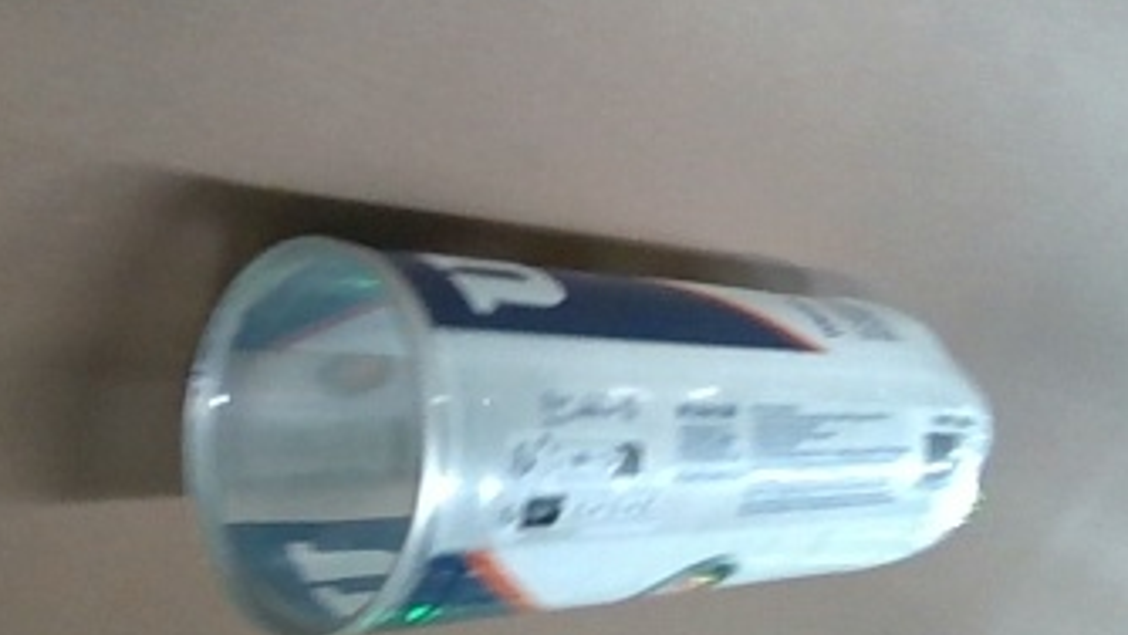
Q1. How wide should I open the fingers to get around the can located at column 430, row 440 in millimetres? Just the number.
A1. 70

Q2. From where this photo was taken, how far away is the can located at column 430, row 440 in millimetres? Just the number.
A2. 225

